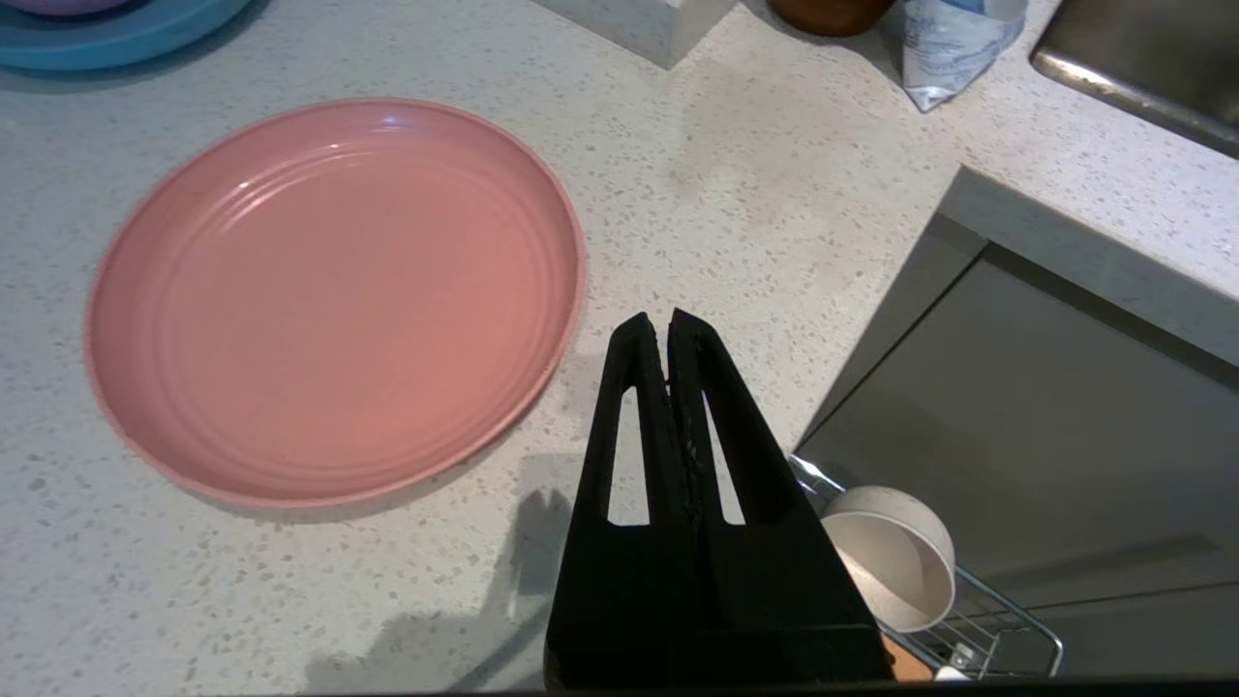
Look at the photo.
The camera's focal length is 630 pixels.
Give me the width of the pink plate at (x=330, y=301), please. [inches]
8.0
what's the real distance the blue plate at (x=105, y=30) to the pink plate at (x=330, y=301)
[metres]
0.223
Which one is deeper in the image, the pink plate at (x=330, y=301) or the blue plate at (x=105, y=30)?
blue plate
